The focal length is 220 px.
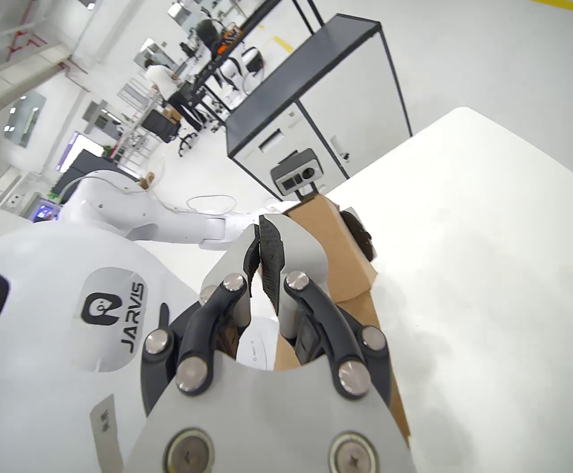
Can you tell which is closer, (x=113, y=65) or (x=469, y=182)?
(x=469, y=182)

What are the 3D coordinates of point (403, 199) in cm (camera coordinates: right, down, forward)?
(36.7, -9.0, 62.5)

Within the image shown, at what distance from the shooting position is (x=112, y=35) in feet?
14.21

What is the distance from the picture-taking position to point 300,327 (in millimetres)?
85

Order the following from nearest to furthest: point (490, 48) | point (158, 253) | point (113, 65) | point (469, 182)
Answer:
point (469, 182)
point (490, 48)
point (158, 253)
point (113, 65)

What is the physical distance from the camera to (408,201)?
613 mm

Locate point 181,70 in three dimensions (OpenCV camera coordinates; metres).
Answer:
(-2.171, -3.542, 4.583)

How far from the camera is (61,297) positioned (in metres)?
0.18

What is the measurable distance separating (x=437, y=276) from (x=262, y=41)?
5.08m

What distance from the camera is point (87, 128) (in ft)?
14.94

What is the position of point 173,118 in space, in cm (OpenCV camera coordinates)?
(-201.6, -211.1, 396.3)

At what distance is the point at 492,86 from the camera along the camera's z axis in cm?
126.0

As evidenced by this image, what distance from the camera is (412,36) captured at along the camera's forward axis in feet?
6.28

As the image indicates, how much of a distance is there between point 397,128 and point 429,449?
119.4cm

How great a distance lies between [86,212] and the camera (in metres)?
0.32

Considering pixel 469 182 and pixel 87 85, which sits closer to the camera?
pixel 469 182

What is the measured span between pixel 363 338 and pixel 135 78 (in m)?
7.09

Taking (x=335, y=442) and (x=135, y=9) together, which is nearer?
(x=335, y=442)

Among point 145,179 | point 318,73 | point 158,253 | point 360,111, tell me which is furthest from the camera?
point 145,179

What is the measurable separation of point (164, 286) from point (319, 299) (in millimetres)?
259

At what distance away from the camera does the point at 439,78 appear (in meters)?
1.54

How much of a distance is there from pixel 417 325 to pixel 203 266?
7.172 feet

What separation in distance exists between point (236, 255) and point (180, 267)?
2799 mm
